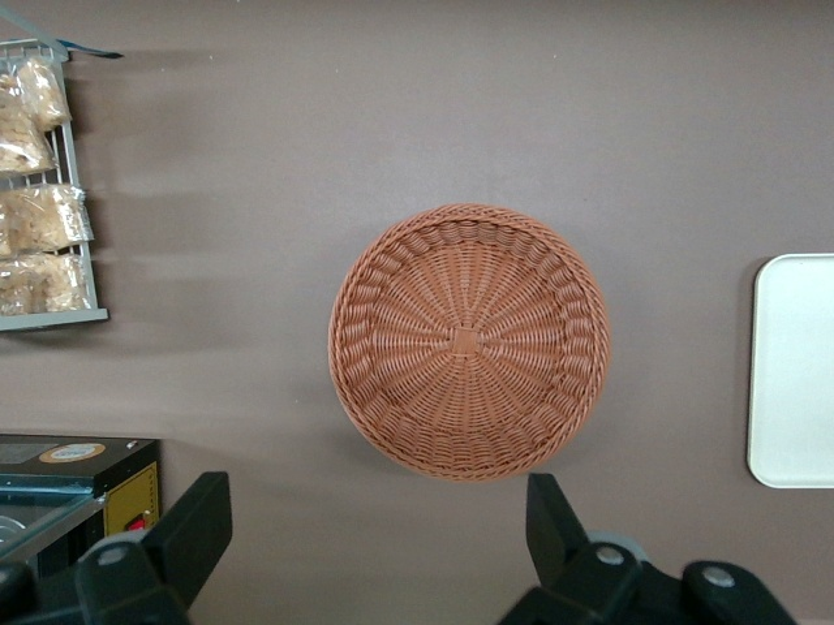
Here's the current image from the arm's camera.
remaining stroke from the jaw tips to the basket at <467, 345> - 16.0in.
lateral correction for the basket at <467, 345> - Right.
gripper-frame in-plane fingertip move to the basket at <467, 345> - Right 2.6in, down 1.8in.
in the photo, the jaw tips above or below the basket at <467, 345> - Below.
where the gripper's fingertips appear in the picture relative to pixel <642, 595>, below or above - Above.
